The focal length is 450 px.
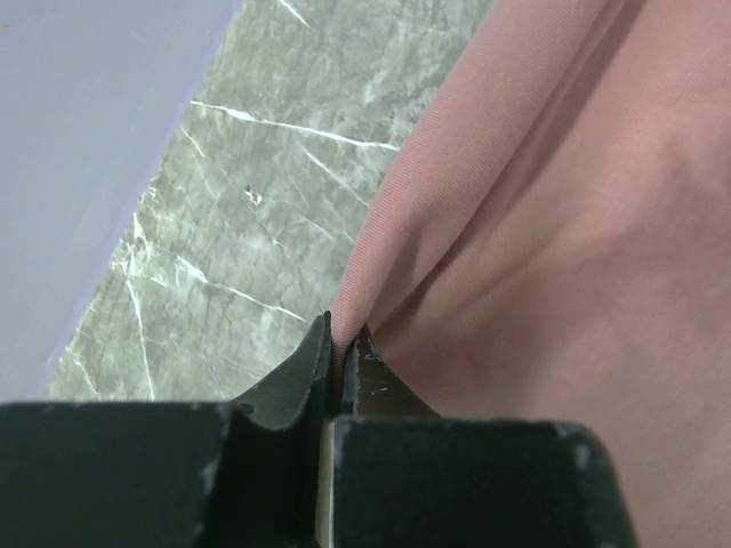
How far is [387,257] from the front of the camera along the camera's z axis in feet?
0.43

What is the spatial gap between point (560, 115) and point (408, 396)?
14.1cm

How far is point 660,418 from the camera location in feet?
0.48

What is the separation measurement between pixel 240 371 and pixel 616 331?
0.18m

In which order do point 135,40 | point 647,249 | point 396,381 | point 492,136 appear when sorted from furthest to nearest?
point 135,40
point 647,249
point 492,136
point 396,381

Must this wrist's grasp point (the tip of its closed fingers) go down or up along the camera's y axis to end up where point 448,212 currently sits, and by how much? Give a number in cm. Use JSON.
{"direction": "up", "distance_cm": 3.7}

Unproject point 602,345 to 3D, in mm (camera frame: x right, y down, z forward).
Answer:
(87, 25, 162)

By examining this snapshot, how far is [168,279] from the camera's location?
0.28 m

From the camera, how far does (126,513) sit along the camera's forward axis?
0.097ft

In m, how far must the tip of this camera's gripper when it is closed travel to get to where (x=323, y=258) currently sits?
0.09

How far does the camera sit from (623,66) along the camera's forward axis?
16.7cm

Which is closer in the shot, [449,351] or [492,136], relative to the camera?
[492,136]

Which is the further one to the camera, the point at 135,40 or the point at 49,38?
the point at 135,40

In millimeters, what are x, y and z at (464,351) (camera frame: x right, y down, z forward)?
(40, 30, 179)

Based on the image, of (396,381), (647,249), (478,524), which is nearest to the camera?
(478,524)

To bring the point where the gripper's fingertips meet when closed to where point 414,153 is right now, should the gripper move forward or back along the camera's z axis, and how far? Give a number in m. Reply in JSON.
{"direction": "back", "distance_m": 0.025}

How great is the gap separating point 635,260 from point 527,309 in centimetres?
4.3

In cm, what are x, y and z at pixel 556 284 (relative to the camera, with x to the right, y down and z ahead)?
(7.5, 0.3, 17.4)

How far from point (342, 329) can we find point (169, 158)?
23.2 cm

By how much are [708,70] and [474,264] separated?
10.5 centimetres

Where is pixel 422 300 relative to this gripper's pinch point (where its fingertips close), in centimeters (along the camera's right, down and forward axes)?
(2.9, -0.8, 2.5)

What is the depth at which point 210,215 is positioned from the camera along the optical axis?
0.27m

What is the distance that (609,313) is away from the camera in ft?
0.54

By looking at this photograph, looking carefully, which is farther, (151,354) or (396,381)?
(151,354)

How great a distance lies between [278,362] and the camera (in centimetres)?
23.4

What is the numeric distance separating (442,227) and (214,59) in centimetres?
23.5

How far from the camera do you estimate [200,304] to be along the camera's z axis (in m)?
0.26
